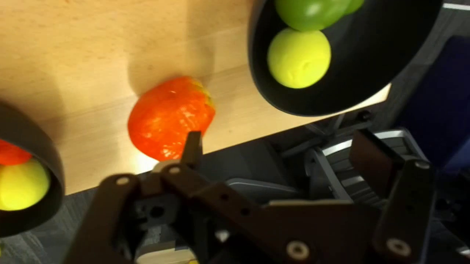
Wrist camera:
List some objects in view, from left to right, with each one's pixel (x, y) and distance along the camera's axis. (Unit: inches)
black bowl: [16, 128], 9.1 in
yellow ball: [22, 186], 10.6 in
red tomato: [159, 123], 9.4 in
yellow ball: [296, 59], 9.6 in
black bowl: [370, 46], 11.6 in

